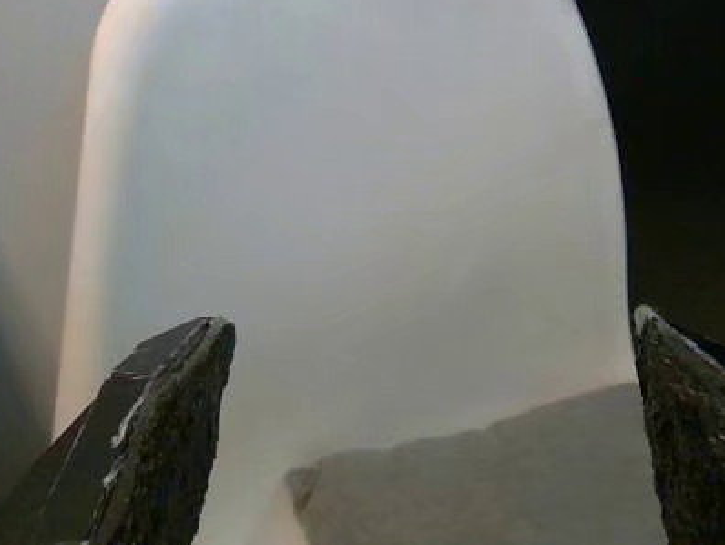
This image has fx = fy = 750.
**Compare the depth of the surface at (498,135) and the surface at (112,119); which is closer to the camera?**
surface at (112,119)

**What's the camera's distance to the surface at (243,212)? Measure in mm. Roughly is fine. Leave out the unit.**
332

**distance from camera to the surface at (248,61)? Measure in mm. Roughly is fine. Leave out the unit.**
309

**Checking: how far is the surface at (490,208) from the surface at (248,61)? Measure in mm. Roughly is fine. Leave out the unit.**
163

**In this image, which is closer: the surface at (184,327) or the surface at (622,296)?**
surface at (184,327)

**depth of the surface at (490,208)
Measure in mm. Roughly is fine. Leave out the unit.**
406

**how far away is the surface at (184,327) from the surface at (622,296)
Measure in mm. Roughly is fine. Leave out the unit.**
405

